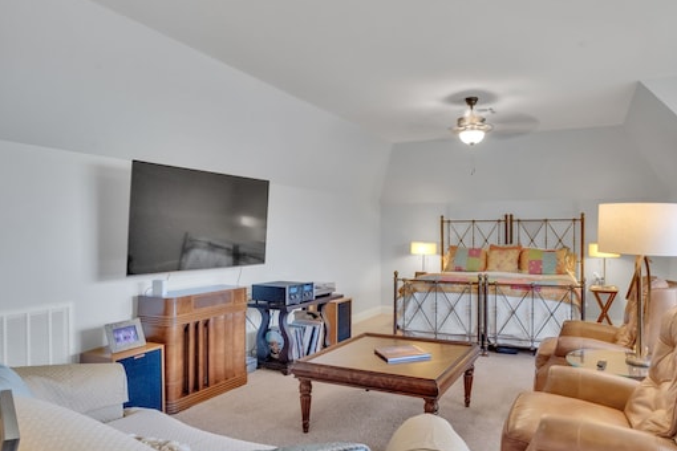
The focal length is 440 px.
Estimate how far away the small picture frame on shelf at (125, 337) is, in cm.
313.3
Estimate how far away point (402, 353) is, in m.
3.10
